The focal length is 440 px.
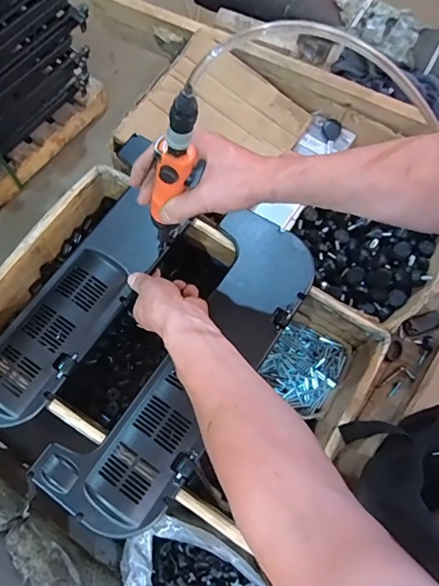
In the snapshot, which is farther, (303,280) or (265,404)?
(303,280)

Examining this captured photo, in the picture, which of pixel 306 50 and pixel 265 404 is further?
pixel 306 50

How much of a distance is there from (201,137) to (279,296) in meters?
0.255

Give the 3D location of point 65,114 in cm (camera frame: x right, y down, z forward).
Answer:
(-58.6, -67.6, 163.5)

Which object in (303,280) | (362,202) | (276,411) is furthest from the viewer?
(303,280)

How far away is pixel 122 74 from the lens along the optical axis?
180.4 cm

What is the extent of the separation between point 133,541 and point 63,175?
1453mm

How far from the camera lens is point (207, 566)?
21.19 inches

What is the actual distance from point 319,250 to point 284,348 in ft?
0.603

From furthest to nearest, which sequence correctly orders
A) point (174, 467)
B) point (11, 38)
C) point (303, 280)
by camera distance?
point (11, 38) > point (303, 280) > point (174, 467)

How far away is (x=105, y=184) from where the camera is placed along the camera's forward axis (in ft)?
2.408

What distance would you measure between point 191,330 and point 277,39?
2.191 ft

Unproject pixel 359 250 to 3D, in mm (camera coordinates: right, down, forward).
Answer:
(236, -72, 783)

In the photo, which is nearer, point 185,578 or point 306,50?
point 185,578

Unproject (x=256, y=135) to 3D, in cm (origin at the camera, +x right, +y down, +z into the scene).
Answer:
(6.3, -27.7, 79.7)

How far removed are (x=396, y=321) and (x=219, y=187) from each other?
38.2 centimetres

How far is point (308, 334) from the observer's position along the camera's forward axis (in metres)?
0.750

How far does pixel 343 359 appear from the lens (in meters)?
0.719

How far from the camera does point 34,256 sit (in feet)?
2.122

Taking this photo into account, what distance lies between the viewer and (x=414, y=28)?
81.1cm

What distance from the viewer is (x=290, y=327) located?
0.762 meters

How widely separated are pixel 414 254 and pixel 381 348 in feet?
0.724

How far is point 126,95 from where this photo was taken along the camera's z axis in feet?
6.123
